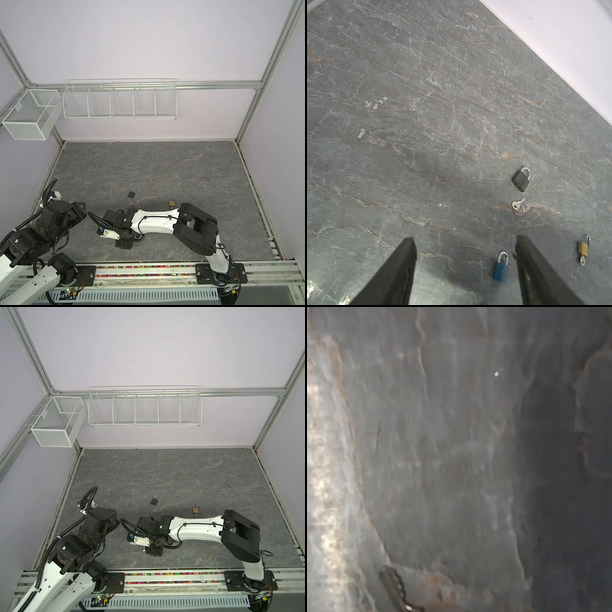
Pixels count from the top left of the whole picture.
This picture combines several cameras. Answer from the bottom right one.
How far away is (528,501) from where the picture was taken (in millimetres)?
92

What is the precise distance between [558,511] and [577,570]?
0.65 inches

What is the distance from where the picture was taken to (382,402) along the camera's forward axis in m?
0.087

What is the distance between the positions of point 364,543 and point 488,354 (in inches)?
2.22

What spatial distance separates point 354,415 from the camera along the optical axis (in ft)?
0.284

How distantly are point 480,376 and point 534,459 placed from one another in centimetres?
2.4

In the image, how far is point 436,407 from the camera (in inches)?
3.46

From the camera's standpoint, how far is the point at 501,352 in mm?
88

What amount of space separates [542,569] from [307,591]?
0.217ft

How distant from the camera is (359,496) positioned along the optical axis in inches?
3.48

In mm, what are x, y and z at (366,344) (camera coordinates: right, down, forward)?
(-24, -27, 85)

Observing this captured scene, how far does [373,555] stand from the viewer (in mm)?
90

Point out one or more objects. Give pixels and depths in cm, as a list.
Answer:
- key [398,595]: 9.0 cm

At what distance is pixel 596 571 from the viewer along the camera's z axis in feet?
0.311

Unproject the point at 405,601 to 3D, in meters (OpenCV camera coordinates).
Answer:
(-0.016, 0.037, 0.091)
